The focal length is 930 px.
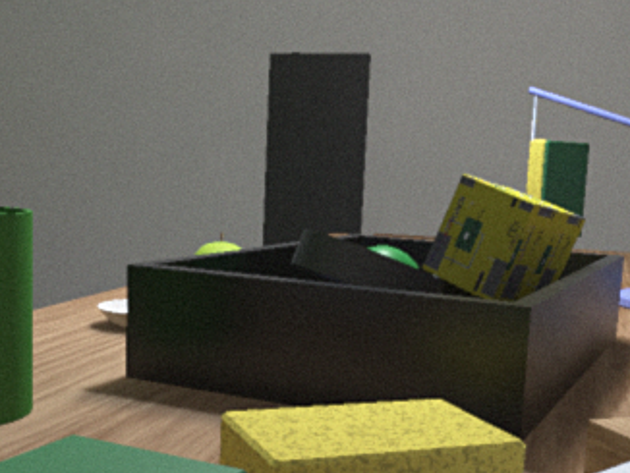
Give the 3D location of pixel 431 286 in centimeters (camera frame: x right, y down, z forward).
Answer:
(7.4, 3.2, 58.7)

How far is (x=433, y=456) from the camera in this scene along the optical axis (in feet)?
1.207

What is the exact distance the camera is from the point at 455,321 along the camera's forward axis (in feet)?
1.664

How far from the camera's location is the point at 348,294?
1.749 feet

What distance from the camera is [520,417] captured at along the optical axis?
494 millimetres

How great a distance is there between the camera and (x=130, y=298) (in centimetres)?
59.9

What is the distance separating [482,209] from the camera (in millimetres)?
651

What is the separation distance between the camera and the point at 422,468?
0.366 metres

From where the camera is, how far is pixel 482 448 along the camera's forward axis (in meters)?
0.377
